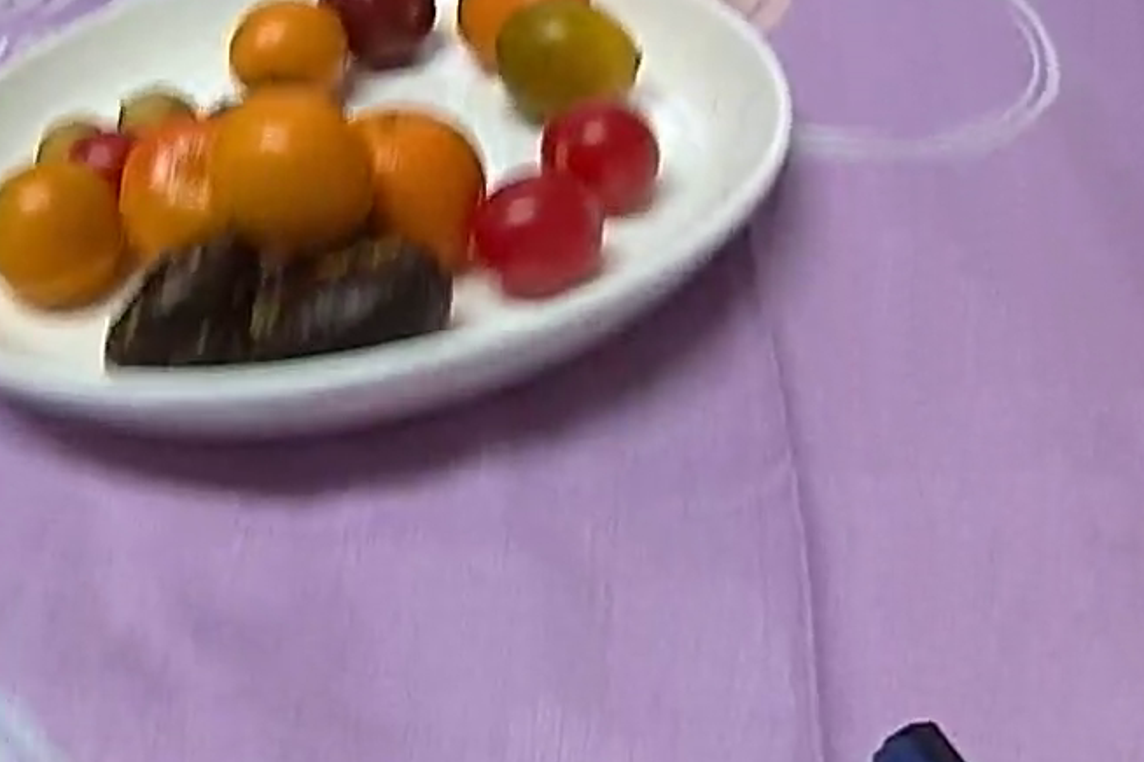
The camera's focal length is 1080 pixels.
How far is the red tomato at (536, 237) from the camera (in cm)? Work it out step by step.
True size ≈ 3.0 cm
Edge pixels: (481, 265), (597, 207)
Apparent size = √((597 − 481)² + (265 − 207)²) = 130 px
Depth = focal length × true size / apparent size = 1080 × 3.0 / 130 = 24.9 cm
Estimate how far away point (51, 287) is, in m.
0.26
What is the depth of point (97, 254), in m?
0.26
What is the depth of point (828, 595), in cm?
18.9
